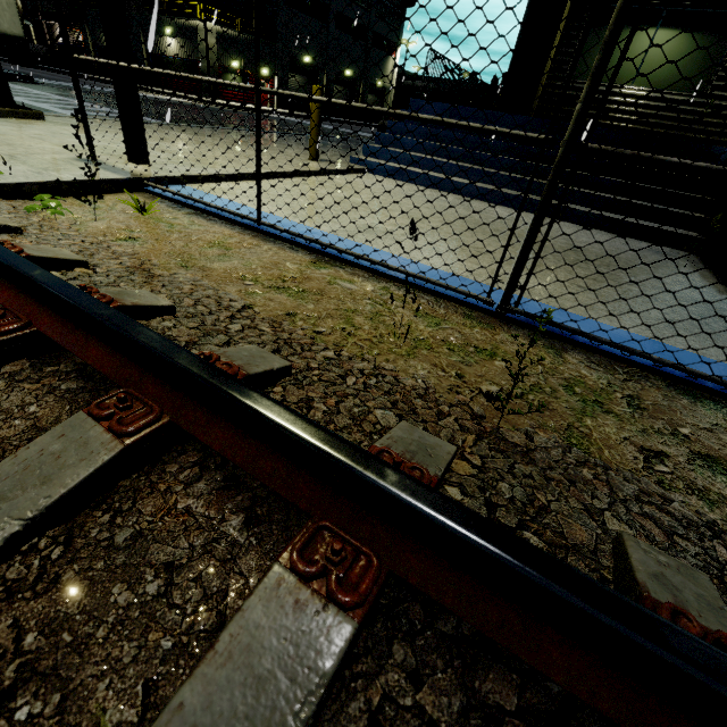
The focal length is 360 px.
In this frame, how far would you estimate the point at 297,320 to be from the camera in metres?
2.16

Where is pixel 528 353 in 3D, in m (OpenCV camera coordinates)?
(1.03, -0.06, 2.26)

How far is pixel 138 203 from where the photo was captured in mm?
3297

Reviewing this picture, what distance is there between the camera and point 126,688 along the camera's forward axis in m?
0.69

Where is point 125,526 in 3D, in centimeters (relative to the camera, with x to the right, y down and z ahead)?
(-62, 42, 94)

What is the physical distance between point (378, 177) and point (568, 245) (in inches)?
164

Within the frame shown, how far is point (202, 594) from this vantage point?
843mm

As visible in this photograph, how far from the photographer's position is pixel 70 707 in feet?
2.20

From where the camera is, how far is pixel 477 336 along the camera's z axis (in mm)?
2340

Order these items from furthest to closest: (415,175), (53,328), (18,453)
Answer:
(415,175) → (53,328) → (18,453)

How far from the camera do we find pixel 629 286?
11.9ft

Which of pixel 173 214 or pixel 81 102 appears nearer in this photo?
pixel 173 214

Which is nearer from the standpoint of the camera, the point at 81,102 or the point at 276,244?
the point at 276,244

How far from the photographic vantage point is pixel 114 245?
2.62 meters

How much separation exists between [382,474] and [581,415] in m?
1.43

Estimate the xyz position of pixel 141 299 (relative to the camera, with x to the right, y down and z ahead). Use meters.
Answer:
(-1.08, -0.31, 1.76)

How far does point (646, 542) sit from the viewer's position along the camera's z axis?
1194 mm

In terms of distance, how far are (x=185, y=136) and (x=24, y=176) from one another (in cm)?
500

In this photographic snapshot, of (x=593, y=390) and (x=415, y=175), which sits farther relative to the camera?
(x=415, y=175)

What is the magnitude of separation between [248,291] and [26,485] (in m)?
1.67

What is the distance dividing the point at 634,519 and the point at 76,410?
196 cm

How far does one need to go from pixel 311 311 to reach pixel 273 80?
43338mm

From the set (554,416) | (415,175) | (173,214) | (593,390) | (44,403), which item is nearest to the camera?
(44,403)
